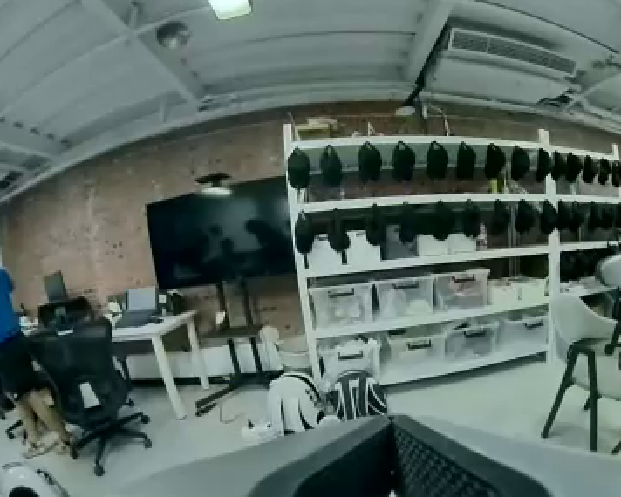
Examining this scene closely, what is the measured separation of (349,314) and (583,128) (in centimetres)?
335.9

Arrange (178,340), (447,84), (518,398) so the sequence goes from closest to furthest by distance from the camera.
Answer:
1. (518,398)
2. (447,84)
3. (178,340)

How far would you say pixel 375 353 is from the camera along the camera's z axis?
1605 millimetres

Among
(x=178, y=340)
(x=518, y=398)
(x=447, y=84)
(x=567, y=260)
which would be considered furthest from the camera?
(x=178, y=340)

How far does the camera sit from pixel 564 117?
183.8 centimetres

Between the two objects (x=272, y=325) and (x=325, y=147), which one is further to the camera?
(x=272, y=325)

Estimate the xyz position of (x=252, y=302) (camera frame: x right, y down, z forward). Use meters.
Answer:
(-0.534, 0.475, 2.380)

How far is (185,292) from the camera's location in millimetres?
2399

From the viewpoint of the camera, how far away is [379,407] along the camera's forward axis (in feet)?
4.323

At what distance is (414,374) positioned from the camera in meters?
1.620

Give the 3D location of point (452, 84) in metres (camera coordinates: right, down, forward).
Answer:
(1.122, -1.462, 1.879)

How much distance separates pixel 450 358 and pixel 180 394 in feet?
7.822

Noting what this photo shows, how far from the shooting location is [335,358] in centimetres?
161.9

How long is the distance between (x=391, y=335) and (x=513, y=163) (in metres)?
1.535

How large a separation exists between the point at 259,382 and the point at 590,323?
251.6 centimetres

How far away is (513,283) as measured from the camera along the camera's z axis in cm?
154.2

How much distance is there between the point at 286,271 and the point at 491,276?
1.806 meters

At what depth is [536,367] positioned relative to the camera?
143.9 cm

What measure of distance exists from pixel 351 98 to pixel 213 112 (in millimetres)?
1211

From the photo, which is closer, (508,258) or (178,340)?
(508,258)

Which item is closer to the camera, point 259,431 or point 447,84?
point 259,431

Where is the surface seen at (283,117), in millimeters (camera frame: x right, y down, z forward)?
(-276, -1174, 2340)

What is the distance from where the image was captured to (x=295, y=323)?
7.657ft
